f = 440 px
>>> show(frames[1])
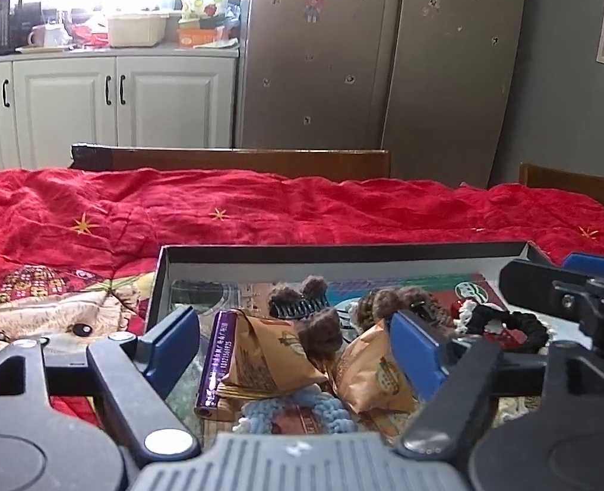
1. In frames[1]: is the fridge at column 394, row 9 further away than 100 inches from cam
No
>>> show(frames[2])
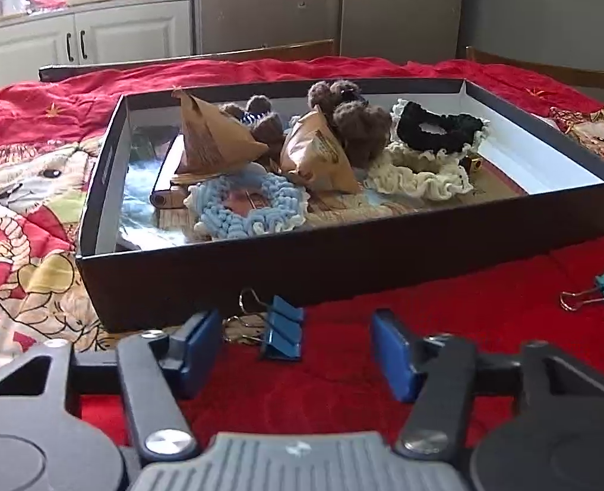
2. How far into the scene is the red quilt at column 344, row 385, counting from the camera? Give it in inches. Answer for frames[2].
6.4 inches.
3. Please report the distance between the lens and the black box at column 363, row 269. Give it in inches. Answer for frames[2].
Roughly 7.6 inches from the viewpoint.
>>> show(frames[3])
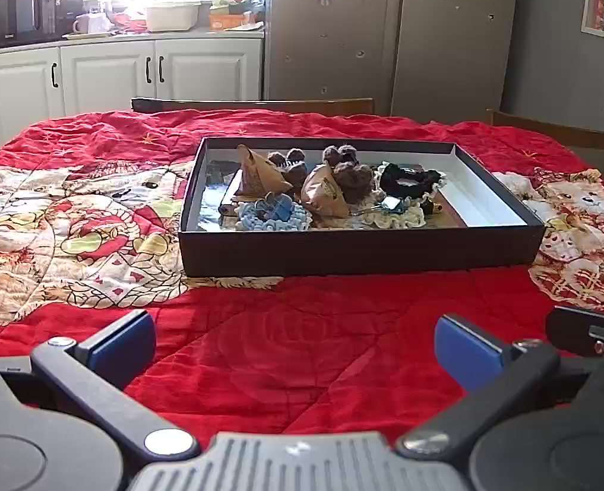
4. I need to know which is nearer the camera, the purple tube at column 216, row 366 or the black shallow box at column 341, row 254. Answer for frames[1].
Pretty sure it's the purple tube.
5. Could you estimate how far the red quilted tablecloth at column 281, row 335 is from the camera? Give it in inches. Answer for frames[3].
Somewhere near 11.7 inches.
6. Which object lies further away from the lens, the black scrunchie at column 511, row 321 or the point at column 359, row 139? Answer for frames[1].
Probably the point at column 359, row 139.
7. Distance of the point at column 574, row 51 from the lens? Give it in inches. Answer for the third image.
Its depth is about 46.2 inches.
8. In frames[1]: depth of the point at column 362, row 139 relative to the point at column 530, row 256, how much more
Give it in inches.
Close to 39.6 inches.
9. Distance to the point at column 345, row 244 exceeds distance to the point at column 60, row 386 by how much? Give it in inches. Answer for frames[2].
That's about 4.3 inches.
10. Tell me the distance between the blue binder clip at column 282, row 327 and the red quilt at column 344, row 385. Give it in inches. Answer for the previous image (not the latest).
~1.4 inches
